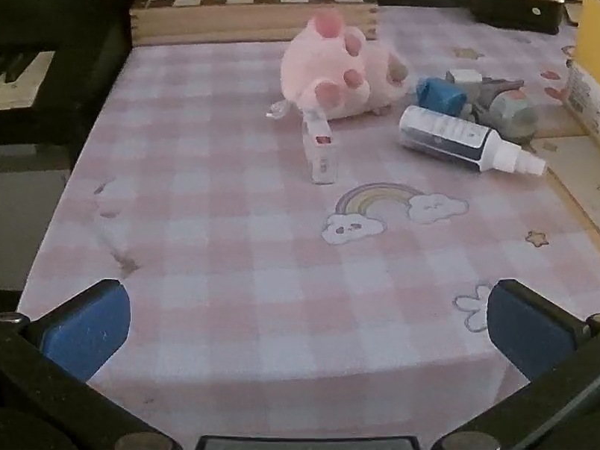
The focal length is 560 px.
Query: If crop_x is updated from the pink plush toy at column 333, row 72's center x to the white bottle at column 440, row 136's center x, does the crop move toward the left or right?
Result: right
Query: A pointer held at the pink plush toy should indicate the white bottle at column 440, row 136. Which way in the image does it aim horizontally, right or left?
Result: right
